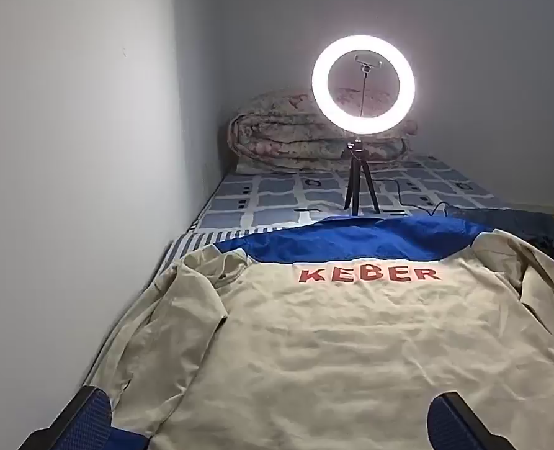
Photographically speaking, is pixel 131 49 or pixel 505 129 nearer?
pixel 131 49

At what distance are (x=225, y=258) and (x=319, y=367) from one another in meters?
0.295

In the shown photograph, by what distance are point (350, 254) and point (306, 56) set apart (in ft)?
4.556

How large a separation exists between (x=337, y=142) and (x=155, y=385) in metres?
1.227

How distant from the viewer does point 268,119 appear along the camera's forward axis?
1408mm

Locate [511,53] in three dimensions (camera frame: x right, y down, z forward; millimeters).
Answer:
(1319, -1033, 1728)

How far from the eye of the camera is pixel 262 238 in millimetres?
797

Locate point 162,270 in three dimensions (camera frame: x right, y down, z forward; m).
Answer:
(-0.226, 0.087, 0.732)

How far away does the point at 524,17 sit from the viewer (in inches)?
64.34

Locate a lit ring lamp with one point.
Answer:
(364, 78)

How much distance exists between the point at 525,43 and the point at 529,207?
102.5 centimetres

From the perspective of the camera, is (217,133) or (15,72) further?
(217,133)

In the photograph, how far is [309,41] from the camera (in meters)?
1.773

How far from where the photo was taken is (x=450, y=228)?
2.388 ft

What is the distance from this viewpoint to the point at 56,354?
0.399 m

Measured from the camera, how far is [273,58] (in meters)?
1.800

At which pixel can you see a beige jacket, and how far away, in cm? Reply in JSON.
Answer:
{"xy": [314, 376], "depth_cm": 44.5}

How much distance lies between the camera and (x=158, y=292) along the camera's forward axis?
2.042 feet

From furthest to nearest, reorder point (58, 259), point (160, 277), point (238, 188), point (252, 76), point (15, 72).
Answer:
point (252, 76)
point (238, 188)
point (160, 277)
point (58, 259)
point (15, 72)
